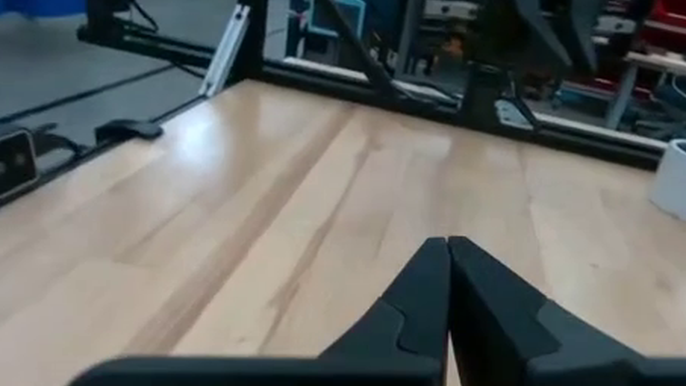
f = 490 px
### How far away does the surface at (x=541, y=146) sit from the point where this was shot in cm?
68.3 cm

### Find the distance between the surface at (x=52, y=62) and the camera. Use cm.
316.1 cm

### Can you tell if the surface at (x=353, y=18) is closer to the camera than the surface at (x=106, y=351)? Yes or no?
No

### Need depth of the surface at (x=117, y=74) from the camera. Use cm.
312.6 cm

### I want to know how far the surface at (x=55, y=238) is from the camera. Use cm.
36.1 cm

